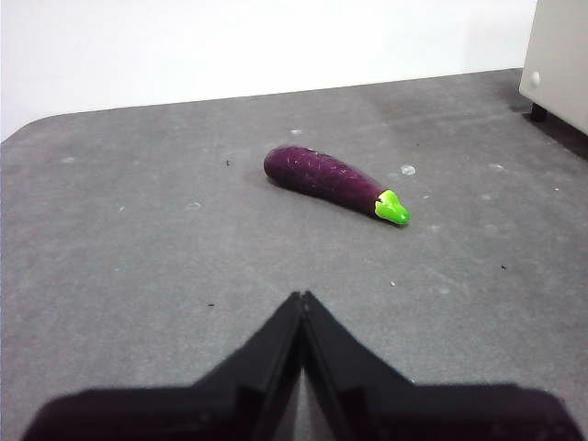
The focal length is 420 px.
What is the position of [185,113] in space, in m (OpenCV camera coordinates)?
(-0.185, -0.172, 0.667)

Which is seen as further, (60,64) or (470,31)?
(470,31)

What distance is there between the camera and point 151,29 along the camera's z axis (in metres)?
0.647

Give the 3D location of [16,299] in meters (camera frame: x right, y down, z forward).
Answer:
(-0.218, 0.060, 0.321)

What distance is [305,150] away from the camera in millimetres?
422

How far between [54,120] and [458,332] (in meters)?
0.695

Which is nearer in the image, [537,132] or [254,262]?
[254,262]

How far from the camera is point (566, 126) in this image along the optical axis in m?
0.516

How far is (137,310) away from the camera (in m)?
0.301

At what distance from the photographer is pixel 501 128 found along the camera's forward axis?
527mm

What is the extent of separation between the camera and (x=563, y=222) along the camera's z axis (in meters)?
0.353

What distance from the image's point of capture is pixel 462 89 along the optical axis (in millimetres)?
664

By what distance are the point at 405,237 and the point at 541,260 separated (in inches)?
3.97

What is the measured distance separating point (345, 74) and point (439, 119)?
22.3cm

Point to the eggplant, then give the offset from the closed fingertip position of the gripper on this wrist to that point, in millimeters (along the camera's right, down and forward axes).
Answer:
[333,180], offset (29, -67, 265)

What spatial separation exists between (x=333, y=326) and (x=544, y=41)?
0.525m

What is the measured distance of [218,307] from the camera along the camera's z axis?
0.980 ft

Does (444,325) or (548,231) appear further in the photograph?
(548,231)
